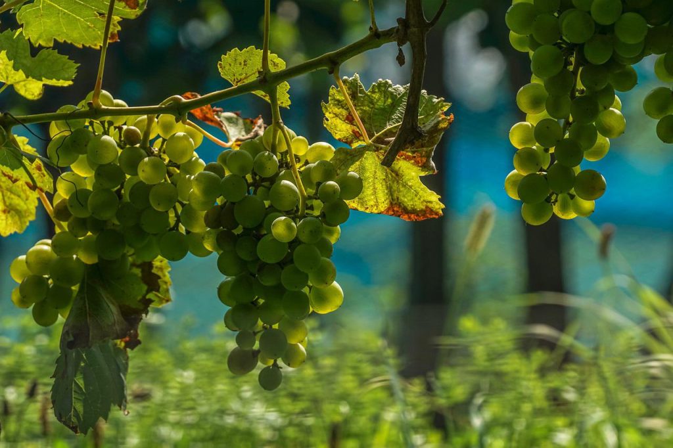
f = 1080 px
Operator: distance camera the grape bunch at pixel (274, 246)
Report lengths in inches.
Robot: Its depth is about 25.4 in.
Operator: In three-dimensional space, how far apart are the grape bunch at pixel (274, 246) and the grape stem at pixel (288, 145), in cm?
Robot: approx 6.3 cm
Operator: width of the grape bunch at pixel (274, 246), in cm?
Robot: I'd put it at 7.6 cm.
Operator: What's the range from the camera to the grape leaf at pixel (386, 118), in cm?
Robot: Estimated at 71.5 cm.
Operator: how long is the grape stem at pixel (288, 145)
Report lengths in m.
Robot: About 0.079 m.
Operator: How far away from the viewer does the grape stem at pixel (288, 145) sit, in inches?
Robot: About 25.9 in.
